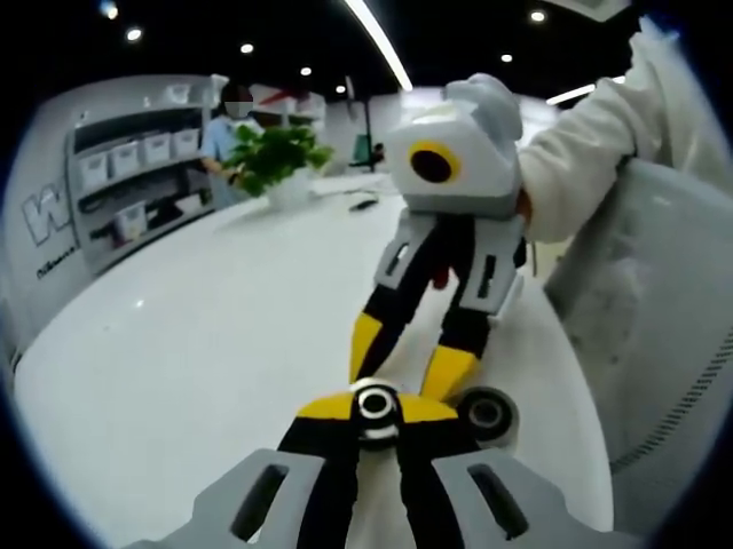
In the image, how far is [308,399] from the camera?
144mm

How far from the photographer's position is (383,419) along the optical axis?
11.1 cm

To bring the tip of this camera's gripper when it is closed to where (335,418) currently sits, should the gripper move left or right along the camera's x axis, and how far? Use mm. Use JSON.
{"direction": "left", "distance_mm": 18}

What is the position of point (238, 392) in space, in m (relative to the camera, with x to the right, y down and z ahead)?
(-0.097, 0.083, 0.146)

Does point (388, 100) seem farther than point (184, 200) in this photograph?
Yes

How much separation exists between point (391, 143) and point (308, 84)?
4.89 m

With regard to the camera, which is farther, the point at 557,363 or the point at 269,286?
the point at 269,286

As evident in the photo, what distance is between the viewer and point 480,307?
11.6 cm

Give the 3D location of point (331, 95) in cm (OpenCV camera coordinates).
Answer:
(-76.6, -357.8, 366.4)

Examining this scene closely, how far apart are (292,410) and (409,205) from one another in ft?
0.52

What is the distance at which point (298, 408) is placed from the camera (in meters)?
0.14

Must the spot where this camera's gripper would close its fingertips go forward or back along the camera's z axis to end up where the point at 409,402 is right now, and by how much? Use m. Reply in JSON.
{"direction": "back", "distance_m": 0.020}

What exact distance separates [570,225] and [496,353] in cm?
15.5

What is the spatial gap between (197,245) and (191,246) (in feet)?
0.09

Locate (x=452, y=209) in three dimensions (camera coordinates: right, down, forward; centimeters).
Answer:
(5.2, -4.5, 14.3)

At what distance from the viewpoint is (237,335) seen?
20.3cm

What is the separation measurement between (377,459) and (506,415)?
73mm

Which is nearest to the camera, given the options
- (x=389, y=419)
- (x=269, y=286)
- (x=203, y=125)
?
(x=389, y=419)

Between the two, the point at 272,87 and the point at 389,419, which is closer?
the point at 389,419

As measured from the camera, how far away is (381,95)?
3.75 meters

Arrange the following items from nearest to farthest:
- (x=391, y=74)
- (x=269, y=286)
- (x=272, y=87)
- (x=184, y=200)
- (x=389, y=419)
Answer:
(x=389, y=419) → (x=269, y=286) → (x=184, y=200) → (x=272, y=87) → (x=391, y=74)

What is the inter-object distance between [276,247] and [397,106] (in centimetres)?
477.5

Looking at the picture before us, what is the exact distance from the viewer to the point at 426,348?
0.18 meters

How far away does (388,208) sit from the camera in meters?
0.60

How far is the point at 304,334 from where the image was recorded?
0.20 meters

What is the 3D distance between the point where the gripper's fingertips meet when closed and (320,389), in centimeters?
5.5

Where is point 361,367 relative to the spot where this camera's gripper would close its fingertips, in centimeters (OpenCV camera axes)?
(-1.0, -0.5, 2.8)
